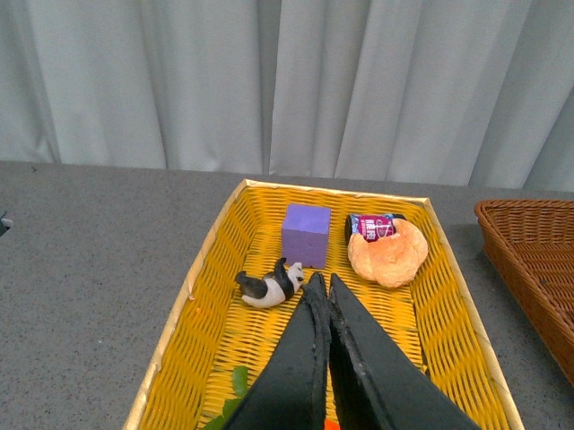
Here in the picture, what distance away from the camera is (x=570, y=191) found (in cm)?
69.6

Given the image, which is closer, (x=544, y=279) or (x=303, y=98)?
(x=544, y=279)

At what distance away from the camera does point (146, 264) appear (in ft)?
1.54

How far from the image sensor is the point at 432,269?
0.42 m

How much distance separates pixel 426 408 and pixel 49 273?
0.51 meters

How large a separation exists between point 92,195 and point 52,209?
6.3 centimetres

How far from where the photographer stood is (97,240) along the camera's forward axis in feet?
1.66

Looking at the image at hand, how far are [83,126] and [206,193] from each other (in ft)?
0.85

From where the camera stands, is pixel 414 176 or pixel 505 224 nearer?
pixel 505 224

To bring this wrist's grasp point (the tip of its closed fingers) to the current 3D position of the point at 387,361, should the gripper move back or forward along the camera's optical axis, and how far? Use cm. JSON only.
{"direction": "back", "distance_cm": 3.5}

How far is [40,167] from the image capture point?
67.4 centimetres

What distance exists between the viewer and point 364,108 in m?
0.59

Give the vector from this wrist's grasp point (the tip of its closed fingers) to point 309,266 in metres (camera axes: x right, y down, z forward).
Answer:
(0.020, 0.041, 0.365)

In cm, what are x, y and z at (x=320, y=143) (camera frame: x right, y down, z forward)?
(6.2, -14.0, 65.0)

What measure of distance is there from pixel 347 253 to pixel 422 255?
0.10m

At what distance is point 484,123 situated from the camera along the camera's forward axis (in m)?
0.62

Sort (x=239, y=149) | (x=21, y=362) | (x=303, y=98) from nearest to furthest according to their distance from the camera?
(x=21, y=362)
(x=303, y=98)
(x=239, y=149)

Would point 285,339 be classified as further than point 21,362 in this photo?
No

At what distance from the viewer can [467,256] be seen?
0.52m

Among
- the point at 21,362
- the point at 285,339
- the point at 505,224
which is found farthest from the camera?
the point at 505,224

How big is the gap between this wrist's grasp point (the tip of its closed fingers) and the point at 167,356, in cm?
22.7

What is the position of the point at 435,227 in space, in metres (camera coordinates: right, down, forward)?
(0.192, 0.008, 0.462)

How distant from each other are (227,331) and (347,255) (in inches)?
7.80

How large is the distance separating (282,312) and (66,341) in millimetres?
227

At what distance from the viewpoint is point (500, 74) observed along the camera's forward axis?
22.61 inches

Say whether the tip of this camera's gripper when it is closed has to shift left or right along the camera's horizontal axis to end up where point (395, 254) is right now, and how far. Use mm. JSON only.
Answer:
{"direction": "right", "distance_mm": 117}

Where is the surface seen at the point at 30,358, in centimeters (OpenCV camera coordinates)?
(-25.3, 13.7, 35.1)
